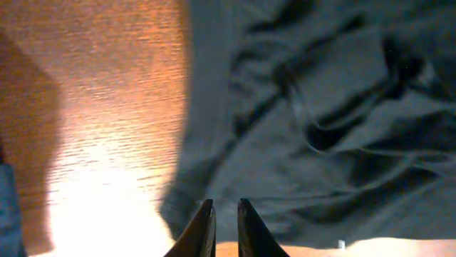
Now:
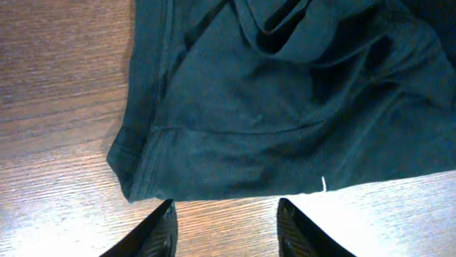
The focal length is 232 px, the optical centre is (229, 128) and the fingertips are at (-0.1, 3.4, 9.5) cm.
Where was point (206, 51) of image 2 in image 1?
[256, 140]
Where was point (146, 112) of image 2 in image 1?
[197, 181]
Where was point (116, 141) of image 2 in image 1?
[168, 201]
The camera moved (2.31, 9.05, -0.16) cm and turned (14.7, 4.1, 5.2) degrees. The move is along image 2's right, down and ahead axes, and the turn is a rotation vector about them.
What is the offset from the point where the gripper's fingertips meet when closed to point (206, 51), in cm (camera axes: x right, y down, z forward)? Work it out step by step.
In image 1: (256, 140)
Lens distortion: small
Without the rotation = (256, 140) rotated by (-14.7, -4.1, -5.2) degrees = (244, 200)
Disparity in y = 200 - 51 = 149 px
Pixels from centre = 200 - 128 = 72 px
Depth = (focal length · move down - pixels from centre · move ahead) / disparity = (232 · 9.05 - 72 · (-0.16)) / 149 = (2099.6 - (-11.52)) / 149 = 2111.12 / 149 = 14.2 cm
Right of the camera = (x - centre x) · depth / focal length = (206 - 229) · 14.2 / 232 = -1.4 cm
Down from the camera = (y - centre y) · depth / focal length = (51 - 128) · 14.2 / 232 = -4.7 cm
Offset = (right, down, depth) - fingertips = (-1.4, -4.7, 14.2) - (-0.1, 3.4, 9.5) = (-1.3, -8.1, 4.7) cm
Is that point where the fingertips would close? no
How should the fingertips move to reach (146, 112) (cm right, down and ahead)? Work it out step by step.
In image 1: (197, 181)
Lens distortion: small
Without the rotation = (197, 181) rotated by (-14.7, -4.1, -5.2) degrees = (184, 254)
Disparity in y = 254 - 112 = 142 px
Pixels from centre = 254 - 128 = 126 px
Depth = (focal length · move down - pixels from centre · move ahead) / disparity = (232 · 9.05 - 126 · (-0.16)) / 142 = (2099.6 - (-20.16)) / 142 = 2119.76 / 142 = 14.9 cm
Right of the camera = (x - centre x) · depth / focal length = (146 - 229) · 14.9 / 232 = -5.3 cm
Down from the camera = (y - centre y) · depth / focal length = (112 - 128) · 14.9 / 232 = -1.0 cm
Offset = (right, down, depth) - fingertips = (-5.3, -1.0, 14.9) - (-0.1, 3.4, 9.5) = (-5.2, -4.4, 5.4) cm
Is that point where the fingertips would close? no
